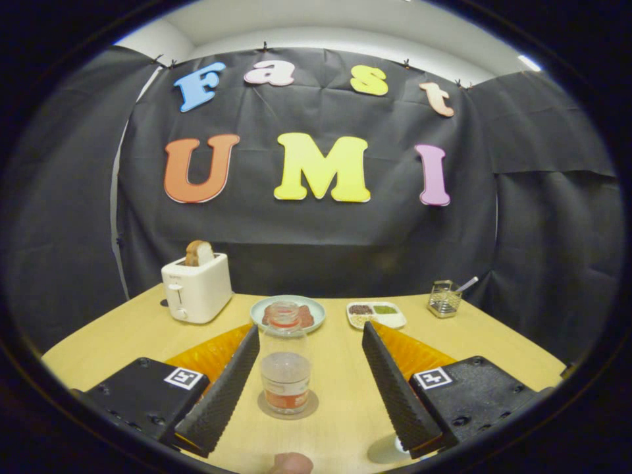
Of the two, the small metal holder at pixel [444, 299] and the white toaster at pixel [195, 288], the one nearest the camera is the white toaster.
Of the round coaster at pixel [311, 405] and the spot at pixel [162, 354], the more distant from the viewpoint is the spot at pixel [162, 354].
The estimated distance from the spot at pixel [339, 274] to the spot at pixel [290, 248] is 20.7 cm.
The spot at pixel [426, 209] sits 80.6 cm from the camera.
